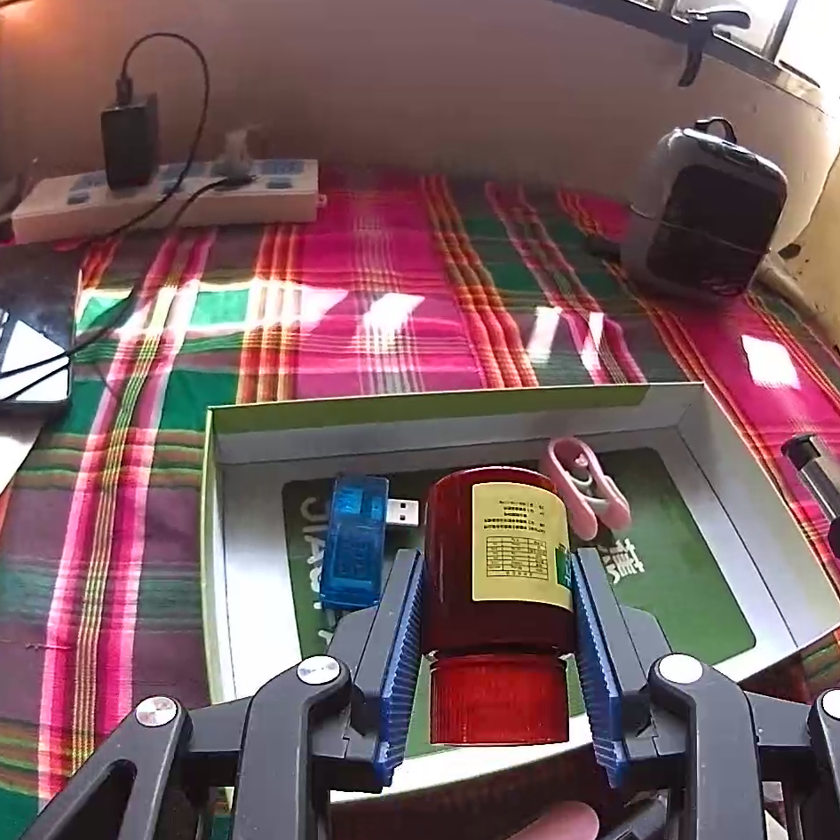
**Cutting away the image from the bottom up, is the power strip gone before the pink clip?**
No

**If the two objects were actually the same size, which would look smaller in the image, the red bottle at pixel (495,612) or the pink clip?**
The pink clip

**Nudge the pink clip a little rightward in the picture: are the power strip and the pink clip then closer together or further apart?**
Further apart

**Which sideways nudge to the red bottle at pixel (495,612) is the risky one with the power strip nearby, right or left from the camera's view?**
Left

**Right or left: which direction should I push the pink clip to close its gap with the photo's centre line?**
Left

